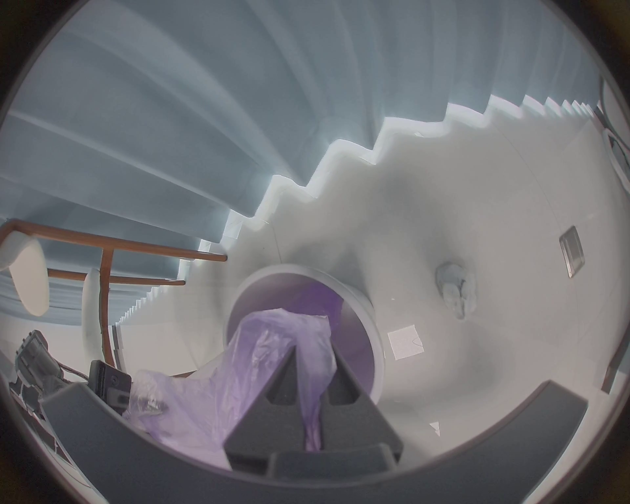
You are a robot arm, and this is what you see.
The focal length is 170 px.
Operator: Quick one: depth of the spot at (206, 205)? Roughly is fine. Spell it out.
Robot: Forty-seven centimetres
Operator: Say the depth of the spot at (441, 127). Roughly is fine. Spell it out.
Robot: Thirty-five centimetres
Operator: Determine whether the spot at (419, 178) or the spot at (414, 381) is closer to the camera.
Robot: The spot at (414, 381)
Operator: Which is closer: the spot at (339, 98), the spot at (226, 165)?
Robot: The spot at (339, 98)
